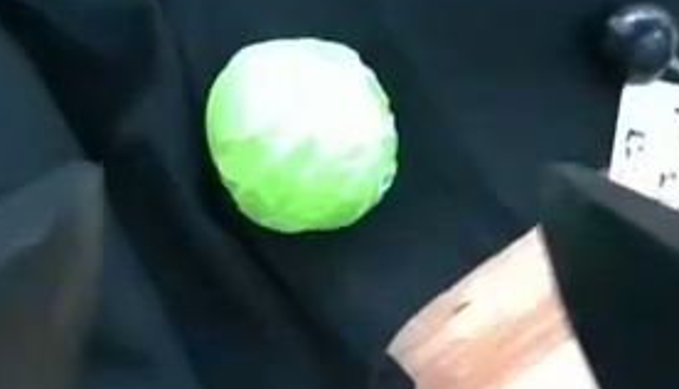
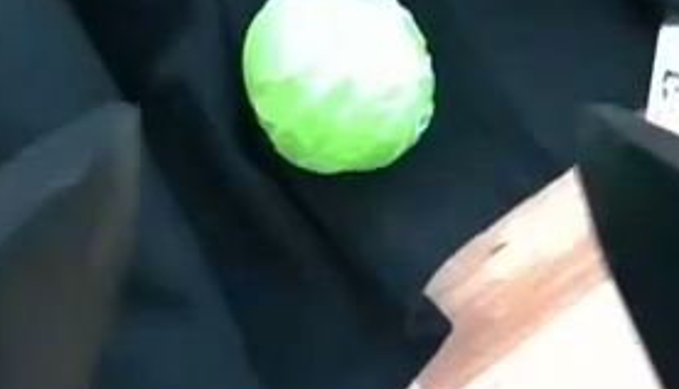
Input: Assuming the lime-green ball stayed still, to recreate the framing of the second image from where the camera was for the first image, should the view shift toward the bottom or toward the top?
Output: toward the bottom
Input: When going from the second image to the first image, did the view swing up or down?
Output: up
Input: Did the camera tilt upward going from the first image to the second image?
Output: no
